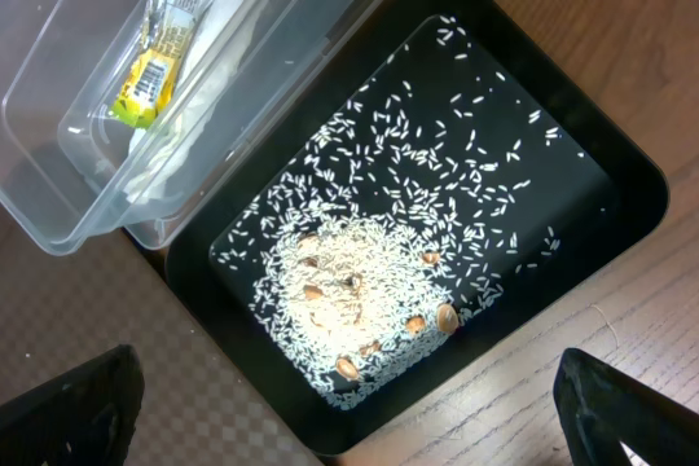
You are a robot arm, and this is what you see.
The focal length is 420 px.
Question: Please report the distance between the fingertips and the black tray at (615, 212). No need to be exact.
Answer: About 9 inches

